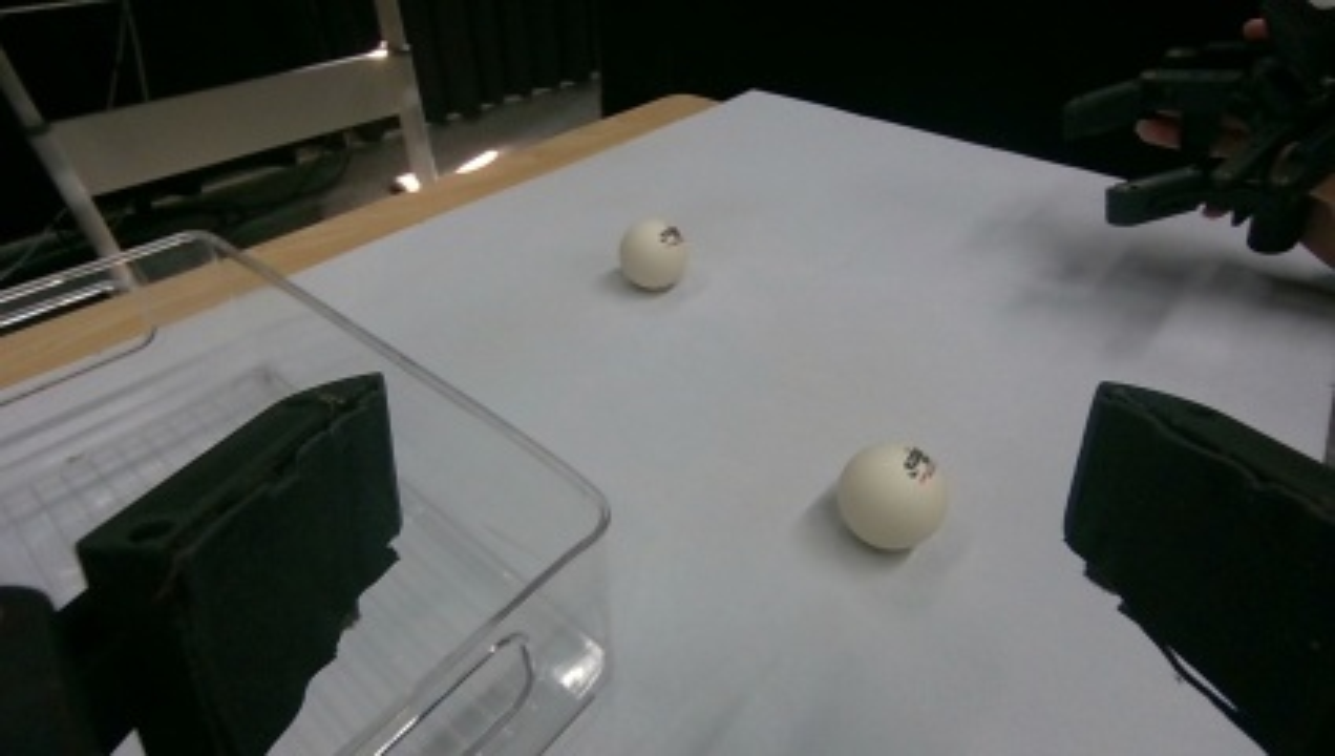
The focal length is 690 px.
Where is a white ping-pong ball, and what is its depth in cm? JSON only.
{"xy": [892, 483], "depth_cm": 24.4}
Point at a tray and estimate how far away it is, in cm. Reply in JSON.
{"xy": [159, 376], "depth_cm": 34.6}
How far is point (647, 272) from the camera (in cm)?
39.0
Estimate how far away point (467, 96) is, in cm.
225.1
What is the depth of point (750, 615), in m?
0.243
